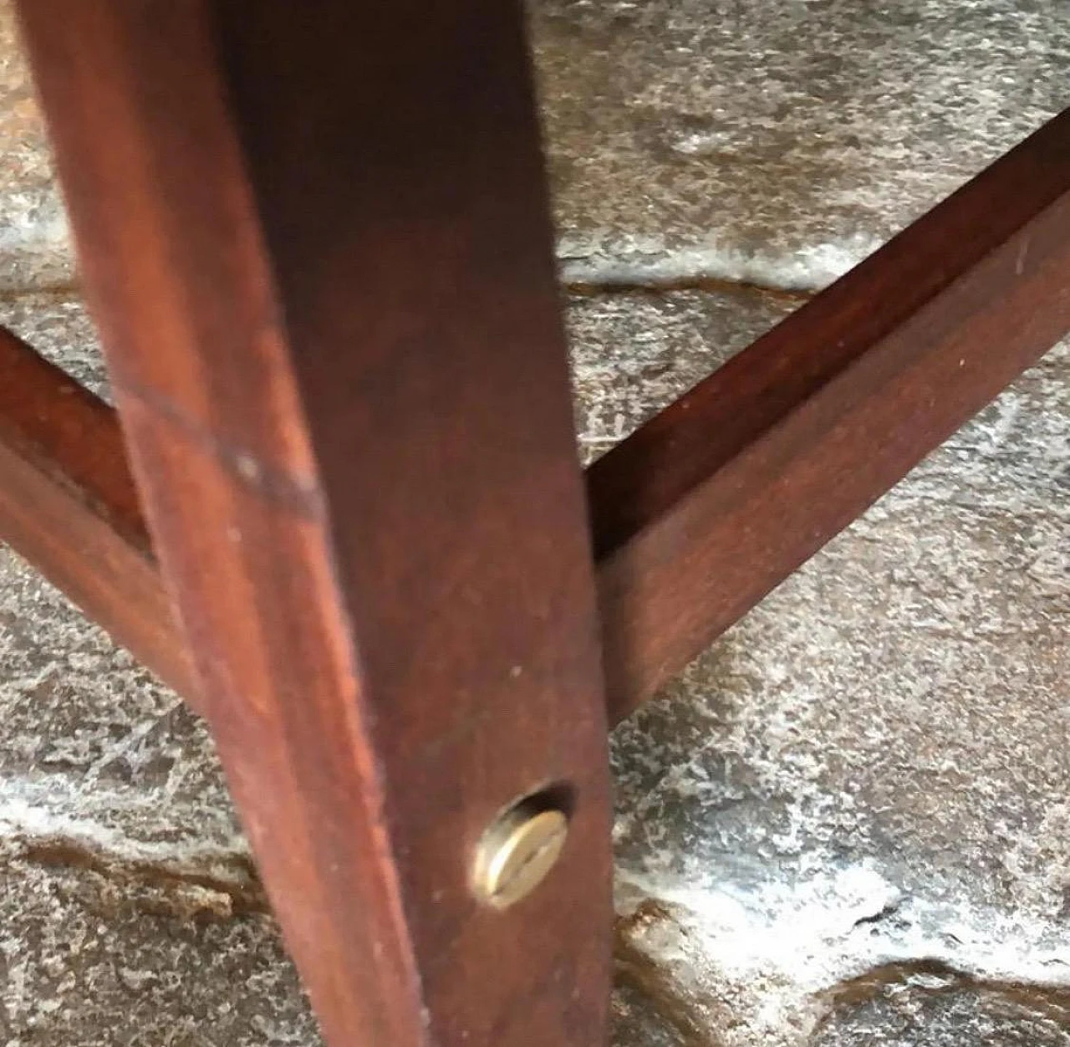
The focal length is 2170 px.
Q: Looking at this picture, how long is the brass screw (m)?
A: 0.011m
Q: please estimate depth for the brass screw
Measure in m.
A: 0.209m
